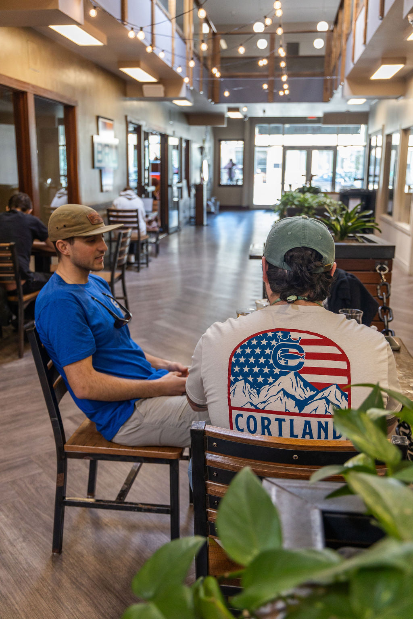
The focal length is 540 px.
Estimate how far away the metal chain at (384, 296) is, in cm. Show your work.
Opposite edges: (380, 263), (388, 336)
Physical span ≈ 38.8 cm
Span in the image = √((388 − 380)² + (336 − 263)²) = 73 px
Distance = focal length × physical span / span in the image = 540 × 38.8 / 73 = 287.0 cm
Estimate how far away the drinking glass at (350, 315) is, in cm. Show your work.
Opposite edges: (338, 310), (362, 321)
Physical span ≈ 9.9 cm
Span in the image = √((362 − 338)² + (321 − 310)²) = 26 px
Distance = focal length × physical span / span in the image = 540 × 9.9 / 26 = 205.6 cm
